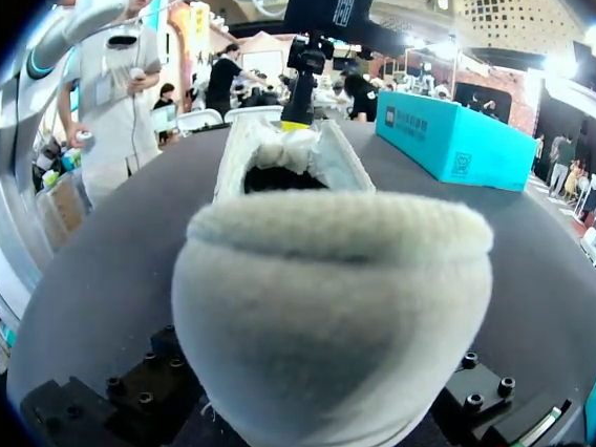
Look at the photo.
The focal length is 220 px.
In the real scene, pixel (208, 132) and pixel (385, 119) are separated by 59.1 cm, point to point.
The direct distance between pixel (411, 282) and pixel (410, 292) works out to 0.2 cm.
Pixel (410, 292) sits 3.4 cm from the camera.
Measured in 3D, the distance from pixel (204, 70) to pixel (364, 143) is 435.5 cm.
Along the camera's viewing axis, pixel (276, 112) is 123.9 cm out.
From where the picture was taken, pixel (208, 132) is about 70.7 cm away.
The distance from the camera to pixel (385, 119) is 51.9 cm.
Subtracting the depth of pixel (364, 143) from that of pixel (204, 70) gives 272.3 cm.
